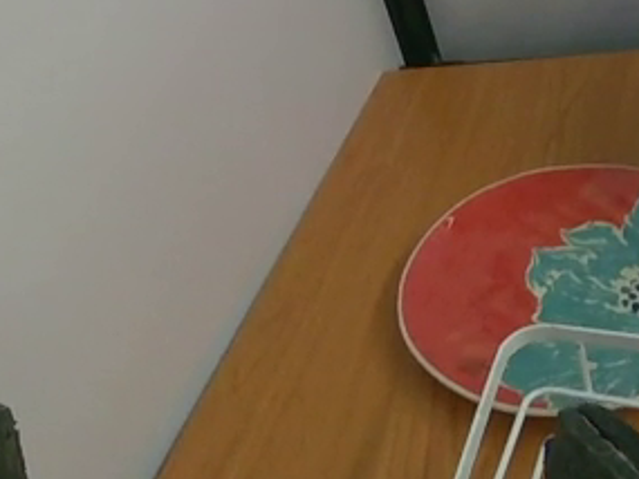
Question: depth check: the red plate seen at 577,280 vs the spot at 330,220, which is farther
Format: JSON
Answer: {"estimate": "spot at 330,220"}

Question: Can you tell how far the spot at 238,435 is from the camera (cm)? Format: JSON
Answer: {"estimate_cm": 60.2}

